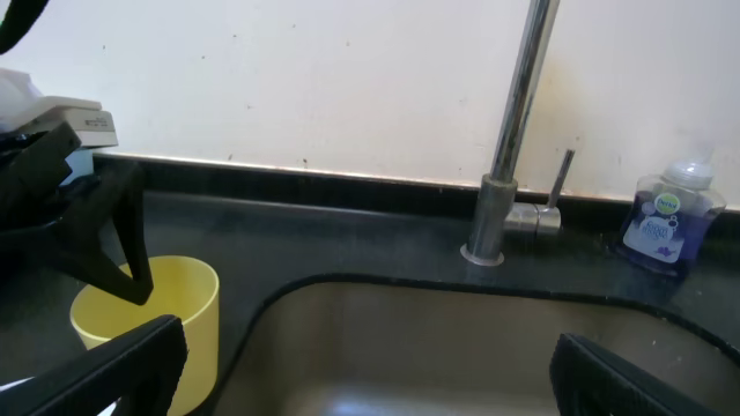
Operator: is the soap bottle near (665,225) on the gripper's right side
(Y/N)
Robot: Y
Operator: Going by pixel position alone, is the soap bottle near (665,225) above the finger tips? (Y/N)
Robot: Y
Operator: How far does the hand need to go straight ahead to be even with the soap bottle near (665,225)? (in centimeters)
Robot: ~26.4 cm
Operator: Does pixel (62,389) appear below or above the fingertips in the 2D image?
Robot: below
